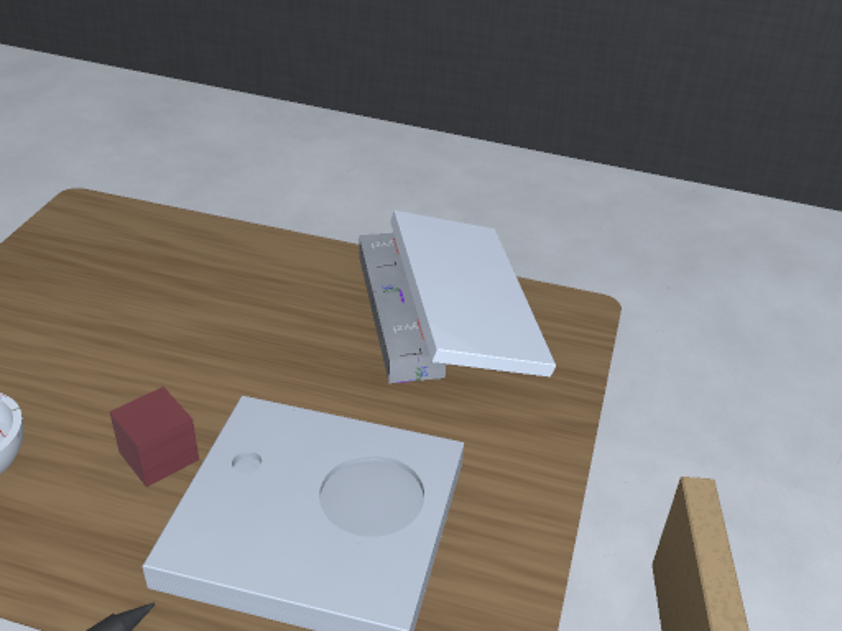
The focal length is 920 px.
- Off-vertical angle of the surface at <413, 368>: 0°
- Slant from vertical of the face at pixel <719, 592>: 90°
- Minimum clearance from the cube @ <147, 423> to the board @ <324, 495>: 1.0 centimeters
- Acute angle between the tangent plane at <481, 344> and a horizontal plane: 16°
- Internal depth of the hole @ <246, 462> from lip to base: 0.5 centimeters
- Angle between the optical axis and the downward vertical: 51°
